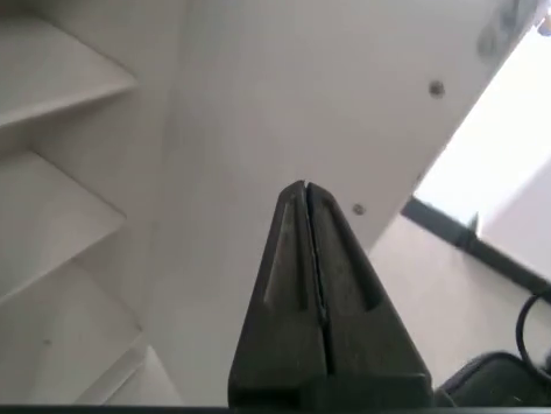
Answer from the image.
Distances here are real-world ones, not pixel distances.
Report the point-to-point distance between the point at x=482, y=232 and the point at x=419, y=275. Roughly 0.31 m in a straight line.
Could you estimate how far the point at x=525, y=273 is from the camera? About 1.46 m from the camera.
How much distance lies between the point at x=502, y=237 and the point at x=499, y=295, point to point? About 0.24 m apart.
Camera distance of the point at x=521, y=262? Its depth is about 1.45 m.
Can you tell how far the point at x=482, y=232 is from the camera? The camera is 1.49 m from the point at x=482, y=232.
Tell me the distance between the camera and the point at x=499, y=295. Maybe 1.50 m.
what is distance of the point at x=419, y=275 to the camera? I'd say 1.47 m.
